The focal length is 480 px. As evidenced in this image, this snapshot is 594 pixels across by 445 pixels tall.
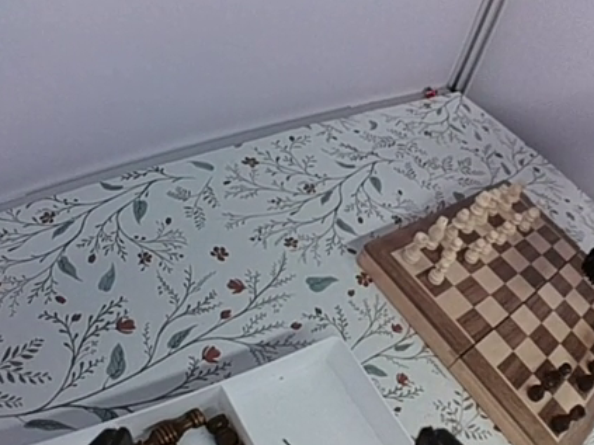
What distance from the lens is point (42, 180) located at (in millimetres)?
454

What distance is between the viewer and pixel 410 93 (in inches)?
32.07

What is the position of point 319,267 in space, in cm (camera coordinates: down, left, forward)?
(4.4, -2.2, 46.3)

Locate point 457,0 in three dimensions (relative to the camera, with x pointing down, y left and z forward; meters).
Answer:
(-0.368, -0.271, 0.714)

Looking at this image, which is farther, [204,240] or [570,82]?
[570,82]

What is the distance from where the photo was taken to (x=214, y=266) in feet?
1.43

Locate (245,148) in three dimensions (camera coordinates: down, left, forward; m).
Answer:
(-0.089, 0.062, 0.567)

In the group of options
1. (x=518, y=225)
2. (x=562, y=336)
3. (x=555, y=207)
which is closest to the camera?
(x=562, y=336)

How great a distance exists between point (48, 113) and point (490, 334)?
0.47m

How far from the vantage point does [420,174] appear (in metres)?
0.62

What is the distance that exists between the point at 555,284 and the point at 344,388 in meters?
0.29

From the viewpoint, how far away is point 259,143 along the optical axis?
580mm

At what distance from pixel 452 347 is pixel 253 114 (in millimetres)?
375

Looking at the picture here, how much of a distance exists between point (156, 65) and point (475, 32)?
62.3 centimetres

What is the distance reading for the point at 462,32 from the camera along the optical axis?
79.4cm

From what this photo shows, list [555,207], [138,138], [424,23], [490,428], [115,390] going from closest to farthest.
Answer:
[115,390]
[490,428]
[138,138]
[555,207]
[424,23]

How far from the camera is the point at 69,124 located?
43.6 cm

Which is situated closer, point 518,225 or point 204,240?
point 204,240

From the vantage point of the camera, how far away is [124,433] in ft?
0.30

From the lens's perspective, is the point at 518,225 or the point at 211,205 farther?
the point at 518,225

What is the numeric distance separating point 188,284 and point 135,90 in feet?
0.69

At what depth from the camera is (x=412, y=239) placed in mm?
487

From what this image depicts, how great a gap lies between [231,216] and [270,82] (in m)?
0.20
